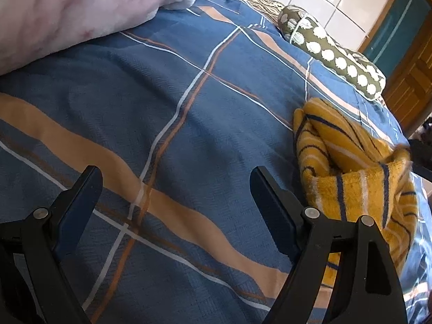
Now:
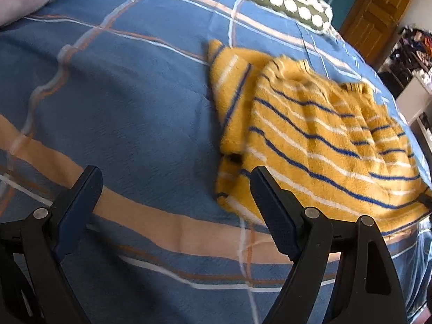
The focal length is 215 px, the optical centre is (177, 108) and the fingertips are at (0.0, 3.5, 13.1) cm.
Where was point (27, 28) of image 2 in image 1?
[132, 51]
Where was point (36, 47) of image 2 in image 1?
[146, 79]
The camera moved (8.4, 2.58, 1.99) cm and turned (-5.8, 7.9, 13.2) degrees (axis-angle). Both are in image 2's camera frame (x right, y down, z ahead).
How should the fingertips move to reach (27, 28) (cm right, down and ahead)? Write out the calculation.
In image 1: (132, 51)
Lens distortion: too large to triangulate
Estimated depth ≈ 20.7 cm
Right of the camera ≈ -18.8 cm
Down from the camera ≈ -10.0 cm
From the fingertips = (right, down, depth) − fingertips = (-18.8, -10.0, 20.7) − (0.0, 3.5, 13.1) = (-18.8, -13.5, 7.6) cm
Would the fingertips close on that exact spot? no
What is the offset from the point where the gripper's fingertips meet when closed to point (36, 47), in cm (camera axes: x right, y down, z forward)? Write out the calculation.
In image 1: (146, 79)
Lens distortion: too large to triangulate
Estimated depth ≈ 19.1 cm
Right of the camera ≈ -15.5 cm
Down from the camera ≈ -6.7 cm
From the fingertips = (right, down, depth) − fingertips = (-15.5, -6.7, 19.1) − (0.0, 3.5, 13.1) = (-15.5, -10.2, 6.0) cm
Would the fingertips close on that exact spot? no
